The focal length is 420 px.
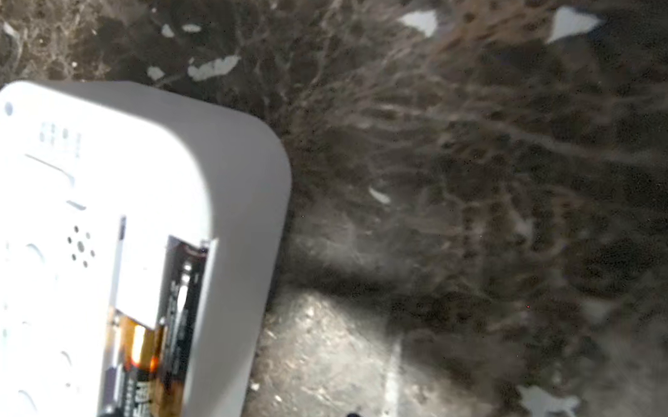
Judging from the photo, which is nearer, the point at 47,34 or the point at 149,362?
the point at 149,362

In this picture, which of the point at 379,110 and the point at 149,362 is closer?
the point at 149,362

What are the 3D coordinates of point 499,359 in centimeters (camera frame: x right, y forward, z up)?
(3.8, 11.8, -3.4)

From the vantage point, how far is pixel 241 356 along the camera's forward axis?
11.9 cm

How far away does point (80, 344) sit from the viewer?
0.094 meters

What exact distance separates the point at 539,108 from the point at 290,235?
0.066 meters

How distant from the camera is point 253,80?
0.392ft

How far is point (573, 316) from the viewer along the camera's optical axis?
11.1 cm

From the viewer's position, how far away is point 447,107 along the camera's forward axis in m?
0.109

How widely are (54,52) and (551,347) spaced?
17.7 cm

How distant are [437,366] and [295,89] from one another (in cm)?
7.8

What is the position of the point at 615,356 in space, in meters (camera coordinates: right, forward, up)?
(0.058, 0.111, -0.029)

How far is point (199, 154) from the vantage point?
3.11 inches

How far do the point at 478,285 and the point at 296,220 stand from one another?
4.8cm

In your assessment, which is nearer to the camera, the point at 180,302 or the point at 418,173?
the point at 180,302

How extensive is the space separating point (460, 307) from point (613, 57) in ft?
0.194

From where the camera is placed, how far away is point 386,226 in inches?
4.65

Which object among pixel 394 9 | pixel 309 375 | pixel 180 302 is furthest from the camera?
pixel 309 375

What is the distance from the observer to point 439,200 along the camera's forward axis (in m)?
0.113

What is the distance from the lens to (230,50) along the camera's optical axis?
0.120 m

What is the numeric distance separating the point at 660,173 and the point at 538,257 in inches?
1.02

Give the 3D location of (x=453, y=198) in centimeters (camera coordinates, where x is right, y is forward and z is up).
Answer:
(2.7, 11.3, 0.2)

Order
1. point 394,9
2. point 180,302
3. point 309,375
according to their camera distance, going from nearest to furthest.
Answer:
point 180,302, point 394,9, point 309,375
